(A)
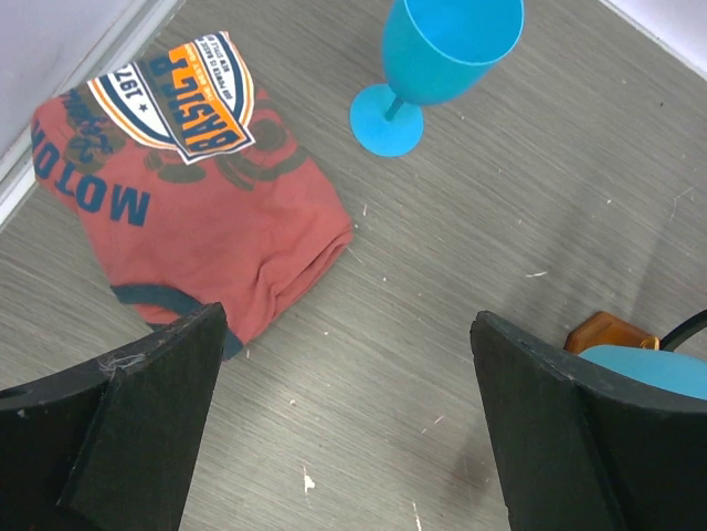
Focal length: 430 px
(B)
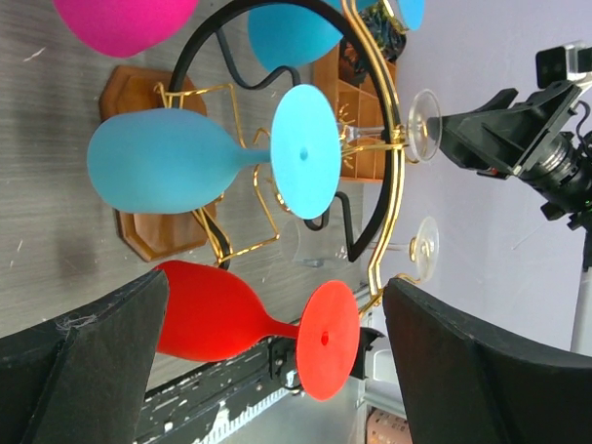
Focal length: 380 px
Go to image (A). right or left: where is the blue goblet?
right
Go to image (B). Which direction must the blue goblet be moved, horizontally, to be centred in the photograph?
right
